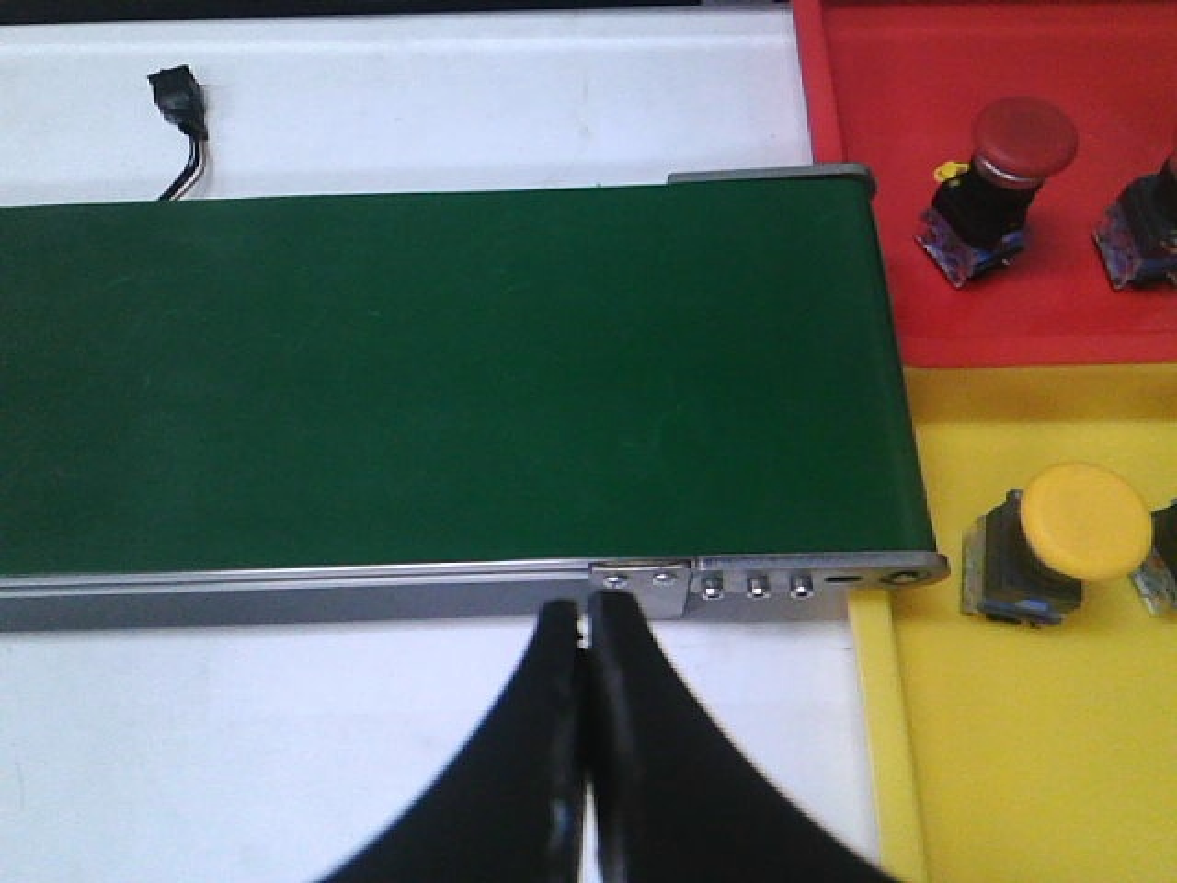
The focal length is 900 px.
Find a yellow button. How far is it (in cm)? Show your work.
Position in the image: (1065, 538)
Opposite edges: (1023, 522), (1150, 522)
Size in pixels = 1150 - 1023 = 127 px
Real size ≈ 3.7 cm
Distance = focal length × real size / size in pixels = 900 × 3.7 / 127 = 26.2 cm
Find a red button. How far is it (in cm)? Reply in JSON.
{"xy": [1003, 164], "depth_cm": 34.2}
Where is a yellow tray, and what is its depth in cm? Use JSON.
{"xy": [957, 775], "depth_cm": 31.9}
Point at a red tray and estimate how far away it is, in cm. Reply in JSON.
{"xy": [883, 111], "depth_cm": 44.9}
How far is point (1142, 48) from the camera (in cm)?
45.9
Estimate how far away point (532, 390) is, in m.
0.31
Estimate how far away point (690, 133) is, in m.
0.45
